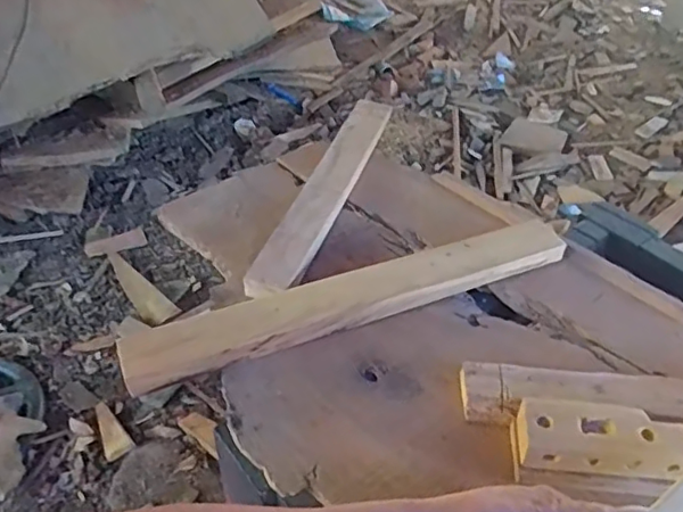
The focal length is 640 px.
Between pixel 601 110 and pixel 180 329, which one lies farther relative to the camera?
pixel 601 110

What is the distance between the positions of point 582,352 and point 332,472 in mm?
261

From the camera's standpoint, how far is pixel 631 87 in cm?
264.2

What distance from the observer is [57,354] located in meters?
1.560

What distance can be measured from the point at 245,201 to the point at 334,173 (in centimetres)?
11.2

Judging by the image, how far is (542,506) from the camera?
0.357 meters

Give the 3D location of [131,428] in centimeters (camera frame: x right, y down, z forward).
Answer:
(-44.4, 36.5, 135.5)

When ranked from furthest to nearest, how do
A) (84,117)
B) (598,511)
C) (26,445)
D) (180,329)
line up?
(84,117) → (26,445) → (180,329) → (598,511)

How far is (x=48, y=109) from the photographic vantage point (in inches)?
79.72

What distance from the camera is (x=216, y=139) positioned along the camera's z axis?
2351 millimetres

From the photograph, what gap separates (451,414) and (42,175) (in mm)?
1832

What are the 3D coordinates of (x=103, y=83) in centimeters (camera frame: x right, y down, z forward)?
(-75.3, -54.4, 202.3)

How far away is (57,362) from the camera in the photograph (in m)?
1.542

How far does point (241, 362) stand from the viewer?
1.875ft

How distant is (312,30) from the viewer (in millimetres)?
2719

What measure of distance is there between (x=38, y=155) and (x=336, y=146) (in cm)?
151.2

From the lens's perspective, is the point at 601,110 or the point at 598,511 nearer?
the point at 598,511

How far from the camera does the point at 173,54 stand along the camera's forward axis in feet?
7.077

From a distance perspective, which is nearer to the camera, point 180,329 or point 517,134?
point 180,329

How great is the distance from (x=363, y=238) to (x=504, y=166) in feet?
5.210

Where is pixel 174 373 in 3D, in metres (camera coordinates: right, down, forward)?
(-0.142, 0.101, 0.547)

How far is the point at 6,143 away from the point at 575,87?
2157 millimetres

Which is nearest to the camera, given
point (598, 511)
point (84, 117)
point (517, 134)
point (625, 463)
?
point (598, 511)
